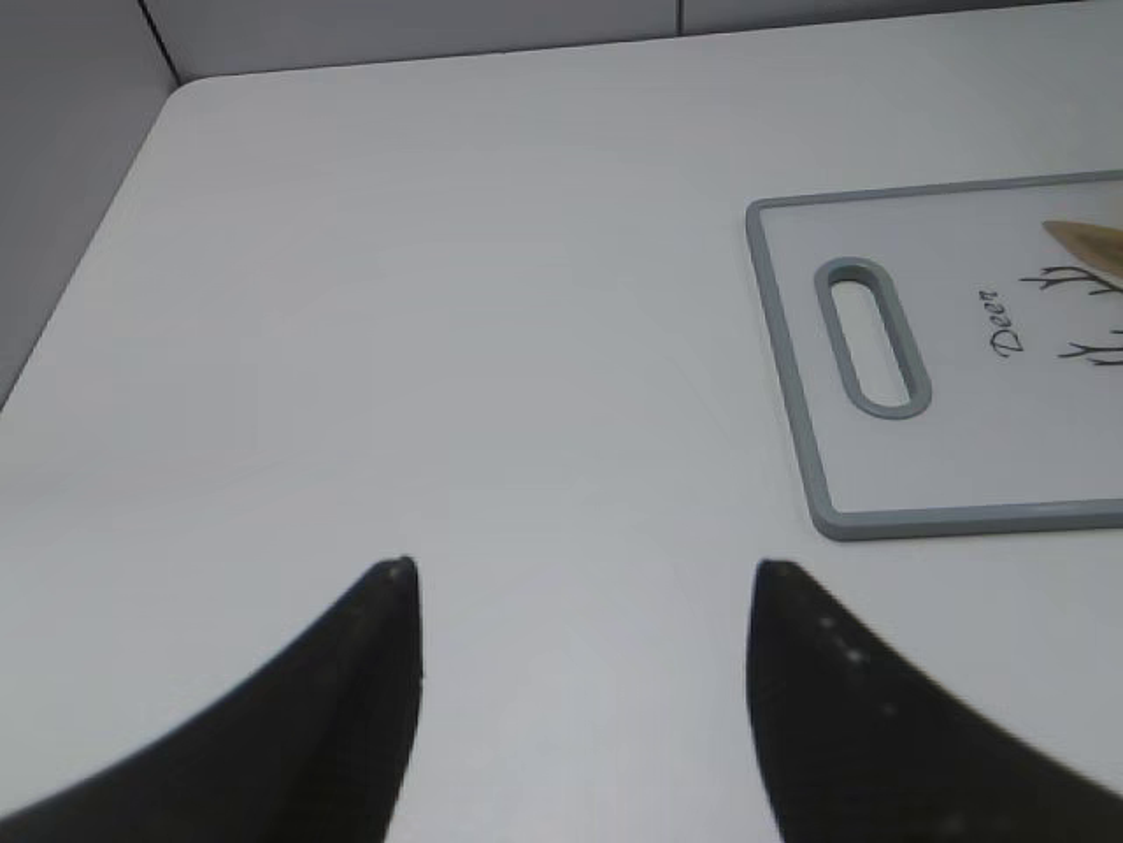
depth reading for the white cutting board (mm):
398
